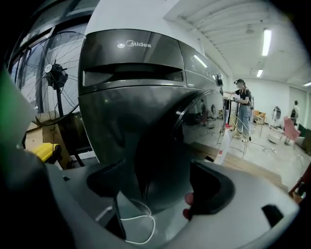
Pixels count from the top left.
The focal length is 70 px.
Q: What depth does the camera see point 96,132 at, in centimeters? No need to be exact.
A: 10 centimeters
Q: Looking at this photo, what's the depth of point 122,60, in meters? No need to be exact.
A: 0.09 meters
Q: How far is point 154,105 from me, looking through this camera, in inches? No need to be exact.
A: 5 inches
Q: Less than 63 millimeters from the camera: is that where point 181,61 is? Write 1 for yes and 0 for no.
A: 0
